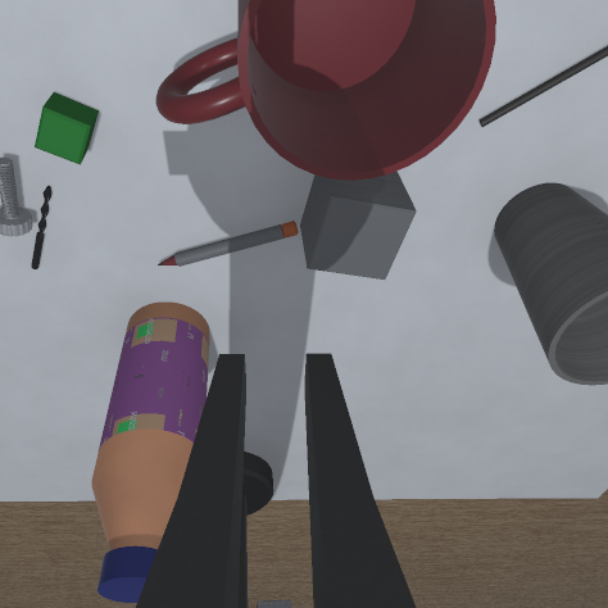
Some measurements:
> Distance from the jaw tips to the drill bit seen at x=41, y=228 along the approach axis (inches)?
6.7
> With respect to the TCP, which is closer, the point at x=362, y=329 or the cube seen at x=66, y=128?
cube seen at x=66, y=128
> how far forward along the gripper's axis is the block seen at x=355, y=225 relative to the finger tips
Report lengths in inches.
5.4
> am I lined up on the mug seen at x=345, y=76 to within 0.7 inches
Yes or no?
no
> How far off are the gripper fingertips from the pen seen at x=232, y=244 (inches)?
7.6
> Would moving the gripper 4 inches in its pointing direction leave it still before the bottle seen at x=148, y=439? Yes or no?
no
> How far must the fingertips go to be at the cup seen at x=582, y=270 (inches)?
7.2
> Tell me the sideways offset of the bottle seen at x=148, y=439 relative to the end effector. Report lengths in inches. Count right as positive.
-2.5
